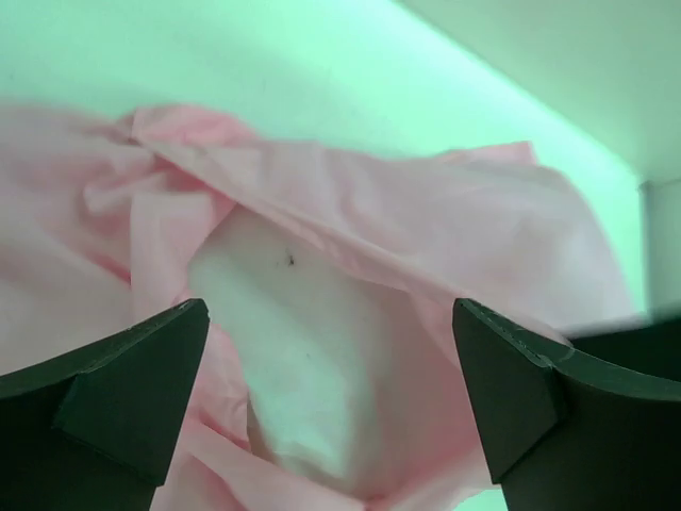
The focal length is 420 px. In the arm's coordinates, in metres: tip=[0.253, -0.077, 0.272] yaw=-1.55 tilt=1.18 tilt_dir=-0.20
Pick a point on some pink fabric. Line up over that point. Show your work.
Pink fabric: pixel (110, 204)
Spot straight below the gripper: (204, 334)
Gap right in the image ≈ -0.083 m
Gap up in the image ≈ 0.103 m
Image right, in the arm's axes = (cos(yaw), sin(yaw)) = (cos(-1.55), sin(-1.55)) = (0.021, -1.000)
Image up, in the arm's axes = (-sin(yaw), cos(yaw)) = (1.000, 0.021)
Move = gap right × image right + gap up × image up = -0.083 × (0.021, -1.000) + 0.103 × (1.000, 0.021) = (0.101, 0.085) m
Goal = tip + move = (0.253, -0.077) + (0.101, 0.085) = (0.354, 0.008) m
Distance to move = √(0.101² + 0.085²) = 0.132 m
Lined up before moving (within 0.02 m)? 0.132 ≥ 0.02, so no
